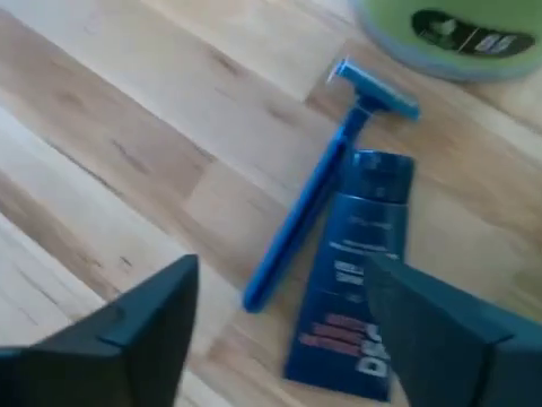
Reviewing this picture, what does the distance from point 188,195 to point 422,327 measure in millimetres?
123

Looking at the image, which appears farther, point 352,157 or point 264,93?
point 264,93

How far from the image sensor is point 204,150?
0.569 feet

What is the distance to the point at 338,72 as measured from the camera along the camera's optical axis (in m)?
0.167

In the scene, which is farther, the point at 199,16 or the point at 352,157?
the point at 199,16

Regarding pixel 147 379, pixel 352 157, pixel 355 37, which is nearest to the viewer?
pixel 147 379

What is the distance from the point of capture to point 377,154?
0.142 meters

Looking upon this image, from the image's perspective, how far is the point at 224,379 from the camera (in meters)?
0.164

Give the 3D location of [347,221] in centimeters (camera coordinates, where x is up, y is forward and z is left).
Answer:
(-0.7, 14.3, -2.9)

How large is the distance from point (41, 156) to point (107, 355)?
16.9 centimetres

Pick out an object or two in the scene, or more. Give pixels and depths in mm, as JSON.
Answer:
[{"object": "slim blue plastic razor", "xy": [320, 198], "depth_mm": 160}]

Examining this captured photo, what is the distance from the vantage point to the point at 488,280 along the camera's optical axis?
6.15 inches

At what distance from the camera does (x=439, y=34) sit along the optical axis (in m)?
0.137

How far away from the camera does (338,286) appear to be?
0.145 metres

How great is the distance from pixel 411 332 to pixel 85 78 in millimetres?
188

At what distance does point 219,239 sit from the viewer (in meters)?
0.169

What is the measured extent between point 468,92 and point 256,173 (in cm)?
10.0

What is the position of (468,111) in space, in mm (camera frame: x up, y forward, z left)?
(40, 162, -86)
